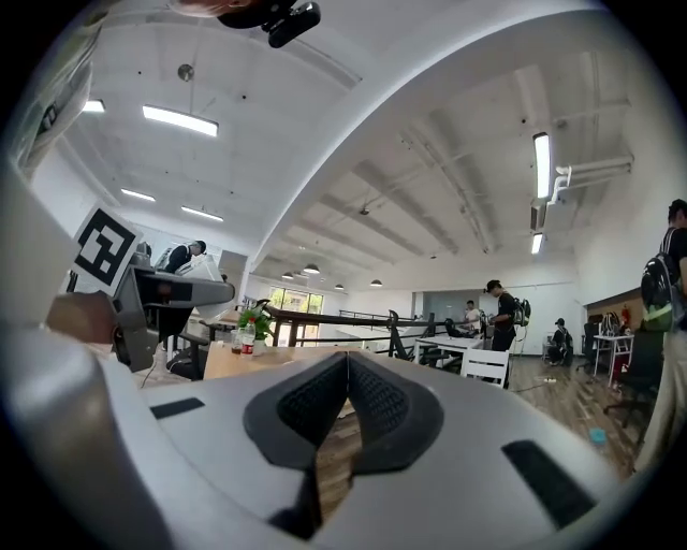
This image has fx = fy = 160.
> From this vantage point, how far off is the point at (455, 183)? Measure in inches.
95.1in.
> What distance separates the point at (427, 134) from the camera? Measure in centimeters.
169.1cm.
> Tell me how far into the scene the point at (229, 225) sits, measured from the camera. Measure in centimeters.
455.3cm.
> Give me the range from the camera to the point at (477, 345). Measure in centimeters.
202.2cm.
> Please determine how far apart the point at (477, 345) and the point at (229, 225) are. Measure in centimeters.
702.4cm.
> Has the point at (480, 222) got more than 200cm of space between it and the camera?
Yes.
